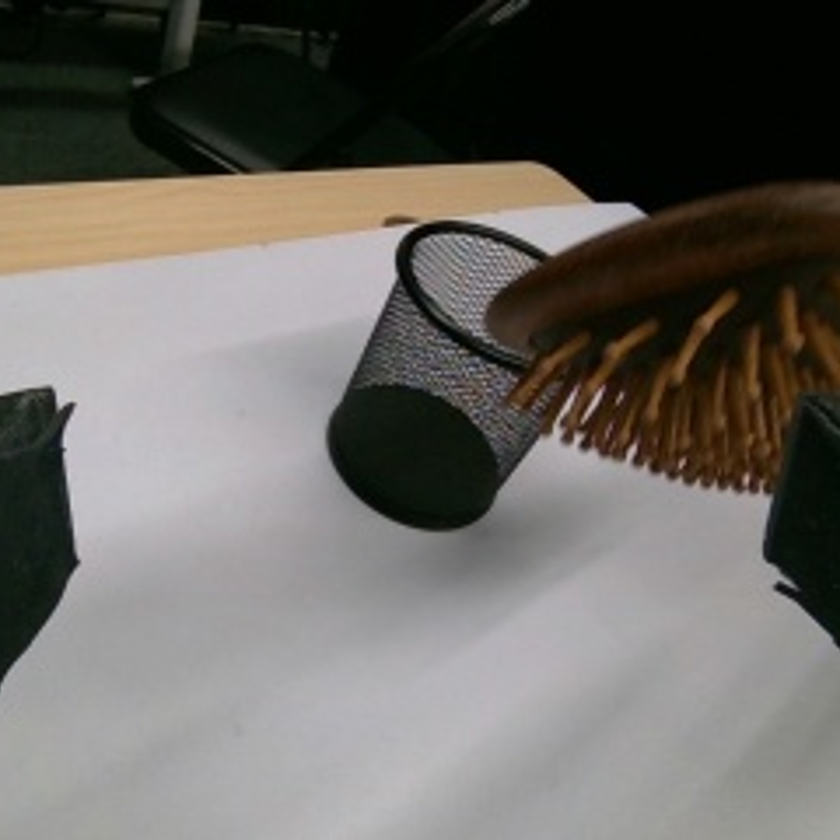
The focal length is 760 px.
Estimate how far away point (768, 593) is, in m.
0.375
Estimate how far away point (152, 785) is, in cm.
22.2
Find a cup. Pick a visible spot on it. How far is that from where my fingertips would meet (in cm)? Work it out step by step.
Where the fingertips would meet: pixel (438, 433), depth ~ 11.2 cm
Cup: pixel (435, 397), depth ~ 28.2 cm
Ahead = object depth - fingertip depth = 28.2 - 11.2 = 17.0 cm
Right of the fingertips ~ 1.4 cm
Down from the fingertips ~ -1.1 cm
Straight-line distance = sqrt(ahead**2 + right**2 + down**2) = sqrt(17.0**2 + 1.4**2 + (-1.1)**2) = 17.1 cm
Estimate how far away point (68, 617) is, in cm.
24.7
